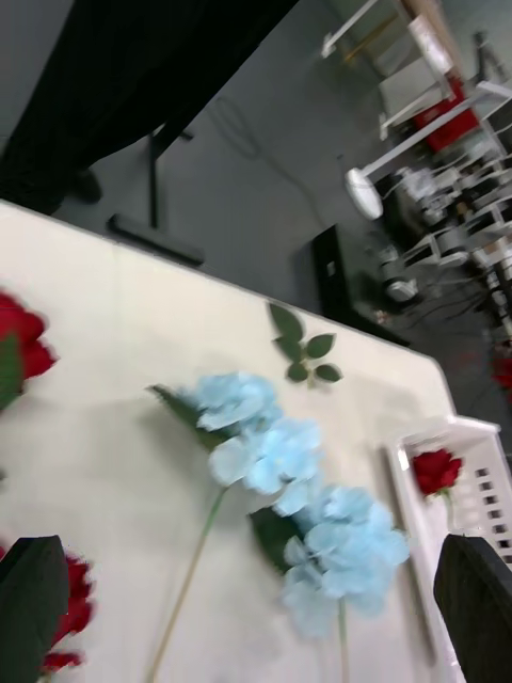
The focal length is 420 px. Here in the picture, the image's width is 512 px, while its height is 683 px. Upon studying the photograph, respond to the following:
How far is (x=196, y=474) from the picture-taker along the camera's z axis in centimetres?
41.5

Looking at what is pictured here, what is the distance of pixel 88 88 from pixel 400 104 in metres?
5.237

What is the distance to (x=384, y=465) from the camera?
0.685 metres

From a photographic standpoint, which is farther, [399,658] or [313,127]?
[313,127]

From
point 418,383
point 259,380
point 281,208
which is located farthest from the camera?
point 281,208

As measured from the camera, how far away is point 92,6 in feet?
2.747

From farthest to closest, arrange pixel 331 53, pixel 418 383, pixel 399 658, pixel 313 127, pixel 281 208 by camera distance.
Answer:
pixel 331 53, pixel 313 127, pixel 281 208, pixel 418 383, pixel 399 658

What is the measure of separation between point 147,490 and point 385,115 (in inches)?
237.13

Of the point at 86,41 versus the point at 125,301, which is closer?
the point at 125,301

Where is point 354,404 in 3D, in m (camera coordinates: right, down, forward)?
(0.165, 0.104, 0.685)

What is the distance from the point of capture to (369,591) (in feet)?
1.295

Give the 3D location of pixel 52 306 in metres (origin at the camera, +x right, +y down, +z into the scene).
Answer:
(-0.179, -0.031, 0.371)

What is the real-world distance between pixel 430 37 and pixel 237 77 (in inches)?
109.85

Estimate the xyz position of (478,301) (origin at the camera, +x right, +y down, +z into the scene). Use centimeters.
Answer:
(232.8, -41.8, 431.0)

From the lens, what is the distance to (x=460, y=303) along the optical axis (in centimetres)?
423.3

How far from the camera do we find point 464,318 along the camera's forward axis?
4.307 metres

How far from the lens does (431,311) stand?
3585mm

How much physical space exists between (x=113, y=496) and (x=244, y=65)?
124.08 inches

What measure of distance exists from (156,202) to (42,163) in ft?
1.888

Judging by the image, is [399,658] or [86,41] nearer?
[399,658]

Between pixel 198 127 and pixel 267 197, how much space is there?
507 mm

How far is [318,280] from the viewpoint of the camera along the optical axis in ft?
7.843

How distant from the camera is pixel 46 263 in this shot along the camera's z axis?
15.06 inches
